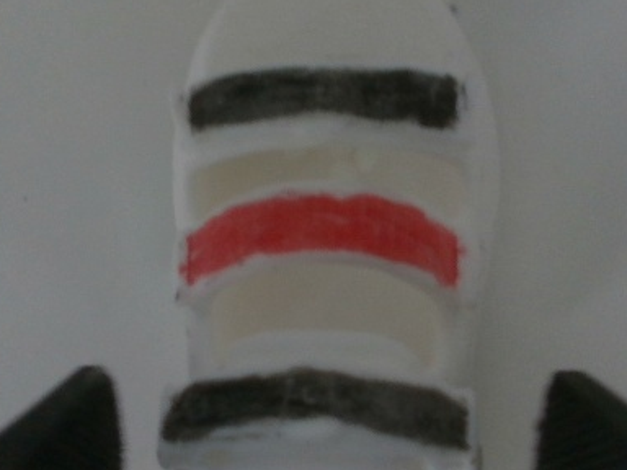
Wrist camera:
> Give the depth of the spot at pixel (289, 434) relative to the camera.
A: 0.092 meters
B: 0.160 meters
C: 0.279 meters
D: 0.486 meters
A
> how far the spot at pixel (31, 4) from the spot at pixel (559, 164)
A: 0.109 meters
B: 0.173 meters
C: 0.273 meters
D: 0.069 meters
A
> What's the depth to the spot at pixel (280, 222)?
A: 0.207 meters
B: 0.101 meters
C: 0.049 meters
B
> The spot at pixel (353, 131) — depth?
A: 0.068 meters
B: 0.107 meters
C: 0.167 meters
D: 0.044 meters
B
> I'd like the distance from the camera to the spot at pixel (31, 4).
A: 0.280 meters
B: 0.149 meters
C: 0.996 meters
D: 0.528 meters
B
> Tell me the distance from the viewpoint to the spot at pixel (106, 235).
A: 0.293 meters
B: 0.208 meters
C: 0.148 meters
C
